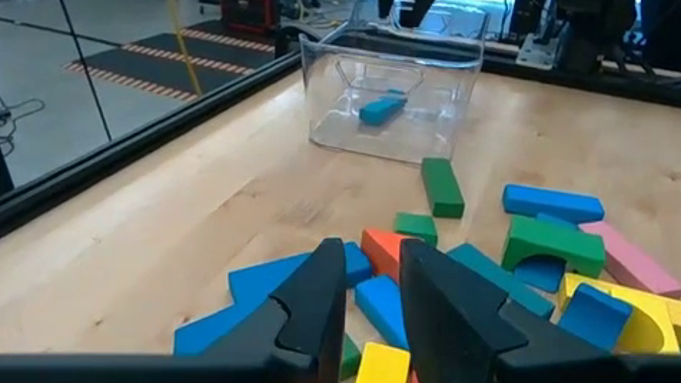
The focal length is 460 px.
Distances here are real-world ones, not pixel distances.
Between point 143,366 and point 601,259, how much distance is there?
0.324 meters

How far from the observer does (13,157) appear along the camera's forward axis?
1.984 m

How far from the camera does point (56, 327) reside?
262mm

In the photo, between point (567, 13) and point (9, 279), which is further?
point (567, 13)

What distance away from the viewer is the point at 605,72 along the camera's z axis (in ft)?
2.178

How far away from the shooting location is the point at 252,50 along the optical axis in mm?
3313

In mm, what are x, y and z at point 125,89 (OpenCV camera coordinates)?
(-1271, -603, 2675)

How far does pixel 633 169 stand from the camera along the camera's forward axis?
46.8cm

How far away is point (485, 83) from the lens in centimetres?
65.3

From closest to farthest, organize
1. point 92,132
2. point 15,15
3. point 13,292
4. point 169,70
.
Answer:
point 13,292 → point 92,132 → point 169,70 → point 15,15

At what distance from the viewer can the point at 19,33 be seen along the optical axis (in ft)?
11.320

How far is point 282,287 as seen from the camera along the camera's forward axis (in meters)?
0.078

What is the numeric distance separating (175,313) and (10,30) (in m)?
4.286

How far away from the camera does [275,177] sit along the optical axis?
41.5 cm

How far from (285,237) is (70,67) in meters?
3.234

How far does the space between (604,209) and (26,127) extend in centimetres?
257.9

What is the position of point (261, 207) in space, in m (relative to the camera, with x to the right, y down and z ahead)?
(-0.065, 0.013, 0.375)

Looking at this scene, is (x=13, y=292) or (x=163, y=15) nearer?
(x=13, y=292)

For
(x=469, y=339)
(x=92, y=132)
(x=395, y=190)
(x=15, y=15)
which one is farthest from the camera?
(x=15, y=15)

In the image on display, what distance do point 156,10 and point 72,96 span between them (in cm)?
200.9

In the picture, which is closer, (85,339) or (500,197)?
(85,339)

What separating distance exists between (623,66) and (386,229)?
51.0 cm

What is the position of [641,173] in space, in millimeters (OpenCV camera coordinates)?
(294, -18, 461)
